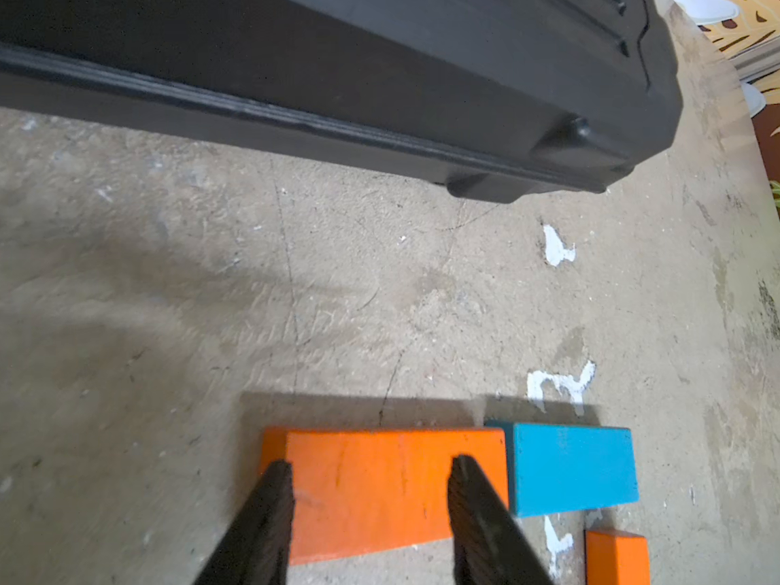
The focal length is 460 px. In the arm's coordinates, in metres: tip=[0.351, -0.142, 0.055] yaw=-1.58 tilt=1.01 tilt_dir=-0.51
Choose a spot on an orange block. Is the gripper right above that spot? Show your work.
Orange block: at (366, 477)
Spot straight below the gripper: (305, 470)
Gap right in the image: about 0.019 m
Gap up in the image: about -0.003 m
Image right, in the arm's axes = (cos(yaw), sin(yaw)) = (cos(-1.58), sin(-1.58)) = (-0.009, -1.000)
Image up, in the arm's axes = (-sin(yaw), cos(yaw)) = (1.000, -0.009)
Move = gap right * image right + gap up * image up = 0.019 * (-0.009, -1.000) + (-0.003) * (1.000, -0.009) = (-0.003, -0.019) m
Goal = tip + move = (0.351, -0.142) + (-0.003, -0.019) = (0.348, -0.161) m
Length of the move = sqrt((-0.003)^2 + (-0.019)^2) = 0.019 m
Lined up (within 0.02 m)? 0.019 < 0.02, so yes
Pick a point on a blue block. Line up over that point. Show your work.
Blue block: at (570, 465)
Spot straight below the gripper: (305, 470)
Gap right in the image: about 0.121 m
Gap up in the image: about -0.006 m
Image right, in the arm's axes = (cos(yaw), sin(yaw)) = (cos(-1.58), sin(-1.58)) = (-0.009, -1.000)
Image up, in the arm's axes = (-sin(yaw), cos(yaw)) = (1.000, -0.009)
Move = gap right * image right + gap up * image up = 0.121 * (-0.009, -1.000) + (-0.006) * (1.000, -0.009) = (-0.007, -0.121) m
Goal = tip + move = (0.351, -0.142) + (-0.007, -0.121) = (0.344, -0.263) m
Length of the move = sqrt((-0.007)^2 + (-0.121)^2) = 0.121 m
Lined up to begin with (within 0.02 m)? 0.121 >= 0.02, so no
